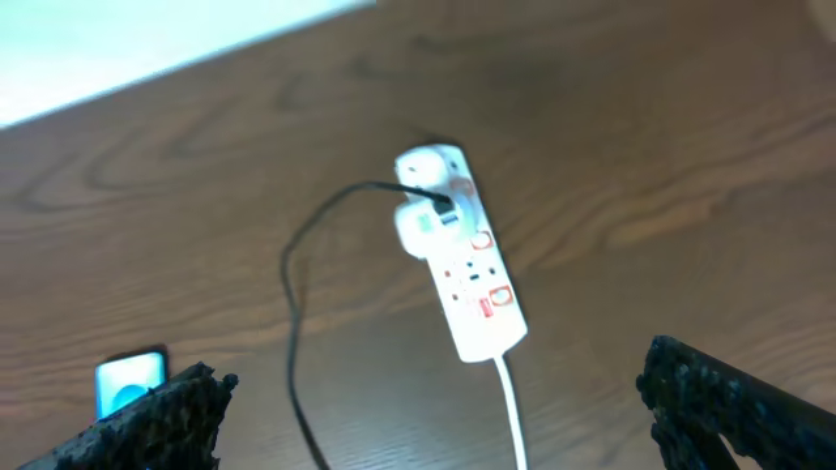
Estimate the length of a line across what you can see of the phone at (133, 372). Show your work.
Actual size ≈ 8.0 cm
Edges: (95, 394), (167, 354)
Apparent size = sqrt((167 - 95)^2 + (394 - 354)^2) = 82 px
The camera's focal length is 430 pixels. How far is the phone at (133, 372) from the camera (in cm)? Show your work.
Distance = focal length * actual size / apparent size = 430 * 8.0 / 82 = 42.0 cm
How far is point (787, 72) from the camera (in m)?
0.42
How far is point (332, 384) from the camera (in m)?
0.41
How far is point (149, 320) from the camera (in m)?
0.44
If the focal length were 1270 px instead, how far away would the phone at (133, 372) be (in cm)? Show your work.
Distance = focal length * actual size / apparent size = 1270 * 8.0 / 82 = 123.9 cm
